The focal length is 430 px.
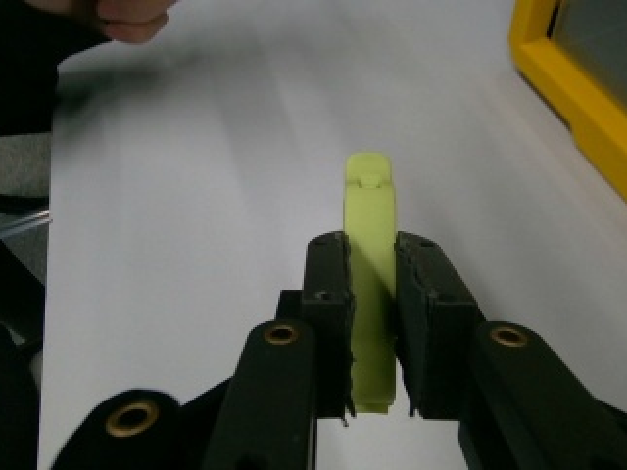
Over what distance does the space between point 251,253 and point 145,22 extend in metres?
0.146

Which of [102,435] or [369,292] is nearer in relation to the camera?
[102,435]

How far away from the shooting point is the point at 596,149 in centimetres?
21.3

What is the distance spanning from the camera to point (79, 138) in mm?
317

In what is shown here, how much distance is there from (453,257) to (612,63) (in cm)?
12.4

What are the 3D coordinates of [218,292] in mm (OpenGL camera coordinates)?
(-50, -31, -227)

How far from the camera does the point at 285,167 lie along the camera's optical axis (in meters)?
0.263

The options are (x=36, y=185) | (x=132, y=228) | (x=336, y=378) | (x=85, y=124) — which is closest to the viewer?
(x=336, y=378)

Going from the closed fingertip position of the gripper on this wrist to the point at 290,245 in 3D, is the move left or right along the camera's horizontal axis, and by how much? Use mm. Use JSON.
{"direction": "left", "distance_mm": 24}

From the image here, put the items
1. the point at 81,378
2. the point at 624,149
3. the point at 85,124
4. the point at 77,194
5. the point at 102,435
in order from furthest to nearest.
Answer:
1. the point at 85,124
2. the point at 77,194
3. the point at 81,378
4. the point at 624,149
5. the point at 102,435

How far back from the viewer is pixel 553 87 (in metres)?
0.229

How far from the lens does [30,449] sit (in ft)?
0.845

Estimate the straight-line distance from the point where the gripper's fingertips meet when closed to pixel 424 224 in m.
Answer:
0.122

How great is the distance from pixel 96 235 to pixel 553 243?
25.7 centimetres

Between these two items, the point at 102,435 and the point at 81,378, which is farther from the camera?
the point at 81,378

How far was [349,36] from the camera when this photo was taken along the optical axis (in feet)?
1.042

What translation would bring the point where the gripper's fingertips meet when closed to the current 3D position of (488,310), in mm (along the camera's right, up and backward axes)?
(69, -28, -82)

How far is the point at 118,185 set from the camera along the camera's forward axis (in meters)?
0.284

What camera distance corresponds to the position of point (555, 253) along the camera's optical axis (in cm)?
20.1

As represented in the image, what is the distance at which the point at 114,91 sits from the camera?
339mm

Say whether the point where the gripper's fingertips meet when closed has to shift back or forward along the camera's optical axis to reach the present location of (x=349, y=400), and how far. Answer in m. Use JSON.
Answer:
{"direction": "back", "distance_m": 0.036}

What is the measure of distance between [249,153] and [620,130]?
8.03 inches

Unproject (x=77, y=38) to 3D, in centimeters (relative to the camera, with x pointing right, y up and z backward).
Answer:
(-13.9, 11.6, -25.3)

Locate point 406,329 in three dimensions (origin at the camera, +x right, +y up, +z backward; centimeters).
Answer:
(1.8, -1.8, -8.1)

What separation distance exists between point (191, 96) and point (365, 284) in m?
0.273

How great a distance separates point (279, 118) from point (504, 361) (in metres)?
0.252

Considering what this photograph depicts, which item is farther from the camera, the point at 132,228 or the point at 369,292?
the point at 132,228
